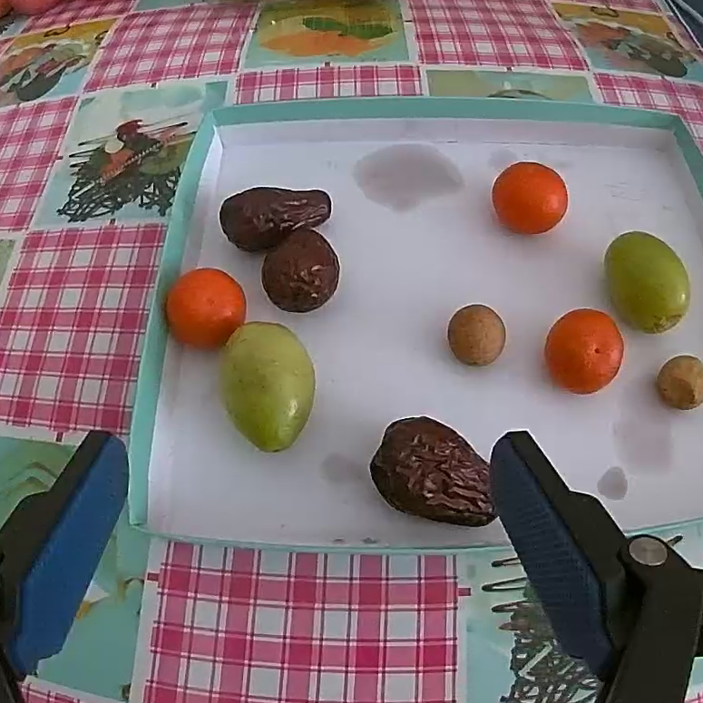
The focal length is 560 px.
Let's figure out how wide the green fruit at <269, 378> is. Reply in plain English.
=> 3.7 cm, roughly.
